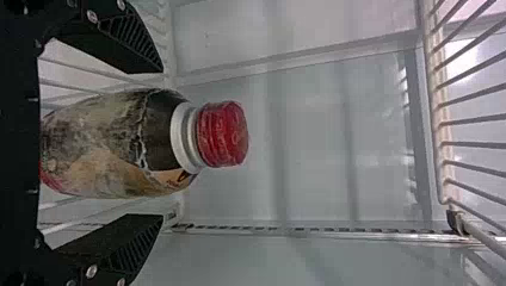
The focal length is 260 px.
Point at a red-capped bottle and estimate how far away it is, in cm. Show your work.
Position in the image: (112, 143)
Edge pixels: (144, 88), (144, 196)
Size in the image = 196 - 88 = 108 px
Real size ≈ 6.3 cm
Distance = focal length · real size / size in the image = 260 · 6.3 / 108 = 15.2 cm
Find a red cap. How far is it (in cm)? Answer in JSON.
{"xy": [221, 135], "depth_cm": 13.4}
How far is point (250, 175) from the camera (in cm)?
31.4
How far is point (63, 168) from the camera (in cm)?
15.1
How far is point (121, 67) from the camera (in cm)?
15.6
